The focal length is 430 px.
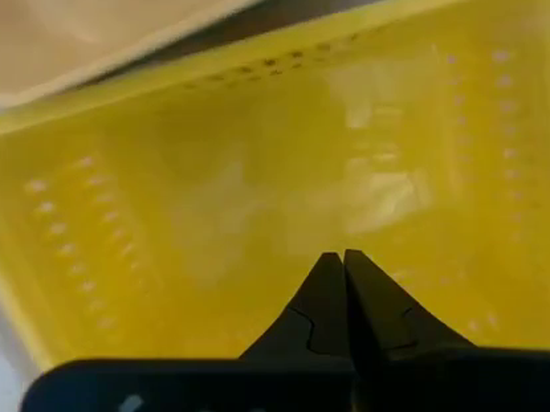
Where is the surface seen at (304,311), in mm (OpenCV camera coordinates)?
(5, 17, 71)

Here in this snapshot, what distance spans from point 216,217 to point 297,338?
12.5cm

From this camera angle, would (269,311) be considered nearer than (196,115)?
No

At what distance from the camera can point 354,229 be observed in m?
0.185

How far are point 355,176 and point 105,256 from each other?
103 millimetres

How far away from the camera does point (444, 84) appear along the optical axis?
0.523 feet

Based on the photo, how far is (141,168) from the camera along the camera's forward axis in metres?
0.175

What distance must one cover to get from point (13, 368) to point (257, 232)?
0.193 meters

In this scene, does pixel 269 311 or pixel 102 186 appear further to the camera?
pixel 269 311

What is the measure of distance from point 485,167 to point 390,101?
0.144ft

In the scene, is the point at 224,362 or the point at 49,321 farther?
the point at 49,321

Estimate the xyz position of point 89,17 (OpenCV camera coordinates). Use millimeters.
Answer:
(-71, -72, 165)

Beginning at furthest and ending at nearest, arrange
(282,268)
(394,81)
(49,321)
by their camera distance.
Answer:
(282,268) > (394,81) > (49,321)

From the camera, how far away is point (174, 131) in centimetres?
17.0

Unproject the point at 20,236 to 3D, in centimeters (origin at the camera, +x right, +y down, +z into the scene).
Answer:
(-7.7, 0.9, 13.3)

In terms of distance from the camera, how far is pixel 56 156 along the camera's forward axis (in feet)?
0.481

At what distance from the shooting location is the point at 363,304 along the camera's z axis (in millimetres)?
75

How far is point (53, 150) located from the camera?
0.477ft

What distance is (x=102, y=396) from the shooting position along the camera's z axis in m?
0.036

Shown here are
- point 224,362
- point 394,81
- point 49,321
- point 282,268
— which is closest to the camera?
point 224,362

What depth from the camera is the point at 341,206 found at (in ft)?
0.595

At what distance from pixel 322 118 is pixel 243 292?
0.278ft

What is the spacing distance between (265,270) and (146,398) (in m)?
0.157
